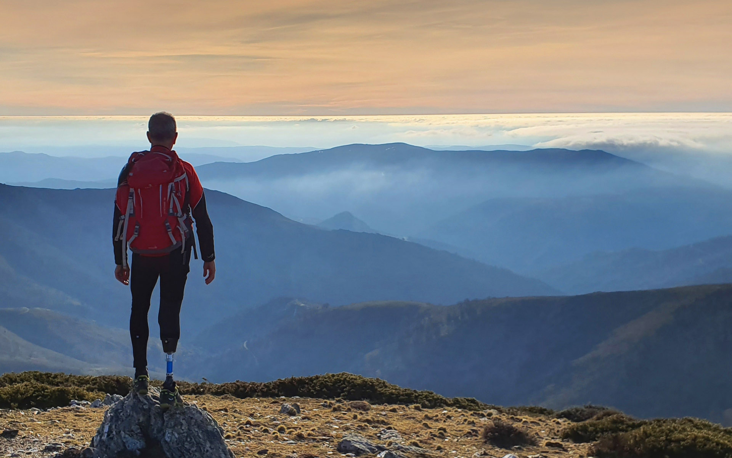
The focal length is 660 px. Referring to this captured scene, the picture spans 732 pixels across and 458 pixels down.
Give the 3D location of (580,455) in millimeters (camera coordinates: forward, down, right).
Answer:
(12594, 4345, 4119)

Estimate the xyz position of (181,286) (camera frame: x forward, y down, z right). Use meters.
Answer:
(9.18, 0.80, -2.58)

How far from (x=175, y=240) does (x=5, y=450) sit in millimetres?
4524

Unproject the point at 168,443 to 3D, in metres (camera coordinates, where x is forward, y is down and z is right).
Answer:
(8.88, 2.90, -2.67)

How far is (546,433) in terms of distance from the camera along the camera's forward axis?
48.6ft

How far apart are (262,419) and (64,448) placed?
455 cm

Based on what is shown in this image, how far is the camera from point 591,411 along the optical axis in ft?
62.6

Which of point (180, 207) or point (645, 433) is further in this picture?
point (645, 433)

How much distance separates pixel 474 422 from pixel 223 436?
22.3ft

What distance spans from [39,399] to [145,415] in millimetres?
6321

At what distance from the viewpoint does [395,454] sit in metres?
11.0

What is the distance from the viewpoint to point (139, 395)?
920cm

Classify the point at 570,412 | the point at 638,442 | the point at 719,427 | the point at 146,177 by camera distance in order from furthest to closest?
1. the point at 570,412
2. the point at 719,427
3. the point at 638,442
4. the point at 146,177

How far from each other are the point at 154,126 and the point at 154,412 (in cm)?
396

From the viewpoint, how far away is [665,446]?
40.2 feet

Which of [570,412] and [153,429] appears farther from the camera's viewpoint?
[570,412]

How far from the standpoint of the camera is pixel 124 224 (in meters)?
8.83

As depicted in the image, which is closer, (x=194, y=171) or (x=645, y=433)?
(x=194, y=171)

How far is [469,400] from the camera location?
19.8m

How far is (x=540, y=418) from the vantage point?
17.4 m

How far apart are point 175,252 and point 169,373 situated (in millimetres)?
1809

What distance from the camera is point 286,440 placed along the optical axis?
38.4ft

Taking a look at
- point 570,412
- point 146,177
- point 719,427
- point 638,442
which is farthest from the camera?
point 570,412
